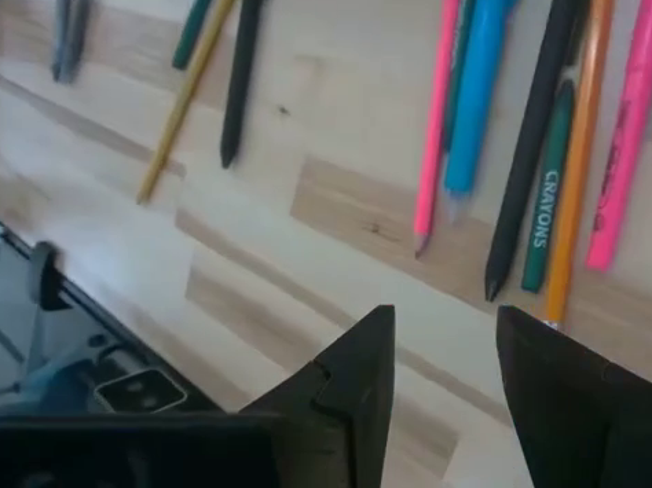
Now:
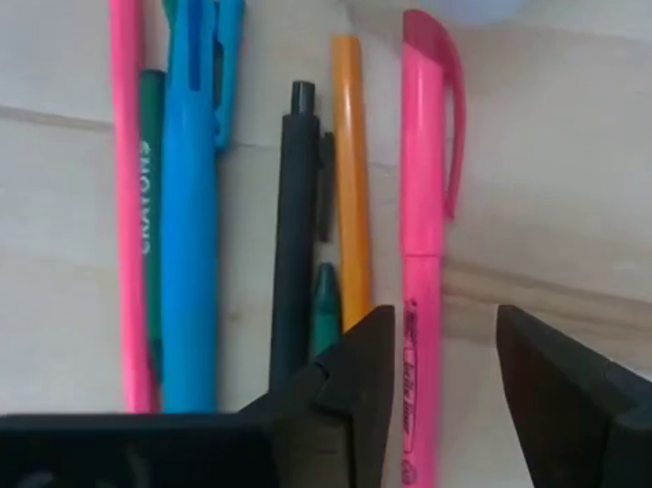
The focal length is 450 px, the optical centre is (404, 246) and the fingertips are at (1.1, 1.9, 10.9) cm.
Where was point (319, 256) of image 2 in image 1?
[564, 76]
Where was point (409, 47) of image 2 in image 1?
out of view
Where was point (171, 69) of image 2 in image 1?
out of view
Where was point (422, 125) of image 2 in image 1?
out of view
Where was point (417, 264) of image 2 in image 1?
[637, 77]
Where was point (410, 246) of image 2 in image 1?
[634, 64]
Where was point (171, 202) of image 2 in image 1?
[474, 34]
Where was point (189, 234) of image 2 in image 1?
[484, 52]
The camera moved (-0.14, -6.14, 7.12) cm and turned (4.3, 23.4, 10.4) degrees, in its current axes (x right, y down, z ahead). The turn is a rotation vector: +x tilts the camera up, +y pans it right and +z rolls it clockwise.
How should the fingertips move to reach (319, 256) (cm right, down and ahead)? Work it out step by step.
In image 1: (564, 76)
Lens distortion: small
Without the rotation = (564, 76) rotated by (-4.3, -23.4, -10.4) degrees = (346, 112)
Shift in y = 112 - 256 = -144 px
Pixels from centre = 112 - 246 = -134 px
Depth = (focal length × move down - pixels from centre × move ahead) / shift = (450 × (-6.14) - (-134) × 7.12) / (-144) = (-2763 - (-954.08)) / (-144) = -1808.92 / (-144) = 12.6 cm
Right of the camera = (x - centre x) × depth / focal length = (319 - 404) × 12.6 / 450 = -2.4 cm
Down from the camera = (y - centre y) × depth / focal length = (256 - 246) × 12.6 / 450 = 0.3 cm
From the fingertips = (right, down, depth) - fingertips = (-2.4, 0.3, 12.6) - (1.1, 1.9, 10.9) = (-3.5, -1.6, 1.7) cm
Between the fingers? no
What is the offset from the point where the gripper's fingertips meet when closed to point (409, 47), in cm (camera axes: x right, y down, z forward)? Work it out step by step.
In image 1: out of view, so can't triangulate
Depth by eye ≈ 11.5 cm
Right of the camera = (x - centre x) × depth / focal length = (409 - 404) × 11.5 / 450 = 0.1 cm
Down from the camera = (y - centre y) × depth / focal length = (47 - 246) × 11.5 / 450 = -5.1 cm
From the fingertips = (right, down, depth) - fingertips = (0.1, -5.1, 11.5) - (1.1, 1.9, 10.9) = (-1.0, -7.0, 0.6) cm
Between the fingers? no
